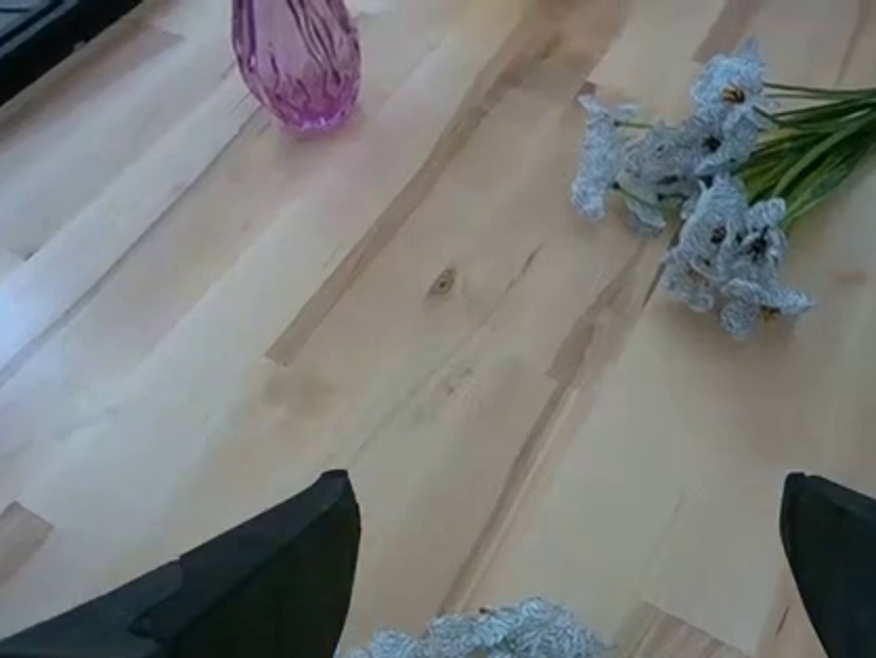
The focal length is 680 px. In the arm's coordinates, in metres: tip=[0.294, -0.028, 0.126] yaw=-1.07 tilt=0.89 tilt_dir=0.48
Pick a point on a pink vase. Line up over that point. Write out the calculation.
Pink vase: at (294, 34)
Going straight down, the gripper lands at: (537, 638)
Gap right in the picture ≈ -0.109 m
Gap up in the picture ≈ 0.255 m
Picture right, in the arm's axes = (cos(yaw), sin(yaw)) = (cos(-1.07), sin(-1.07)) = (0.480, -0.877)
Picture up, in the arm's axes = (-sin(yaw), cos(yaw)) = (0.877, 0.480)
Move = gap right · picture right + gap up · picture up = -0.109 · (0.480, -0.877) + 0.255 · (0.877, 0.480) = (0.171, 0.218) m
Target = tip + move = (0.294, -0.028) + (0.171, 0.218) = (0.465, 0.190) m
Distance to move = √(0.171² + 0.218²) = 0.277 m
Lined up already (within 0.02 m)? 0.277 ≥ 0.02, so no
